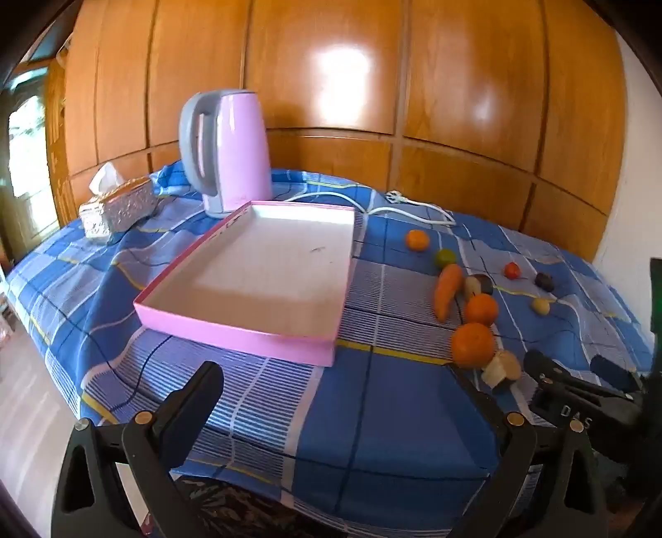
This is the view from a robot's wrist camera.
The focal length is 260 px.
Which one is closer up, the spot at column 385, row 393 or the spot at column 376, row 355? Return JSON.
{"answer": "spot at column 385, row 393"}

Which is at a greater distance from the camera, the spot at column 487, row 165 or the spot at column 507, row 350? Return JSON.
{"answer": "spot at column 487, row 165"}

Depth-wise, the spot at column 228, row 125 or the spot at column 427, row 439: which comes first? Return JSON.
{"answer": "spot at column 427, row 439"}

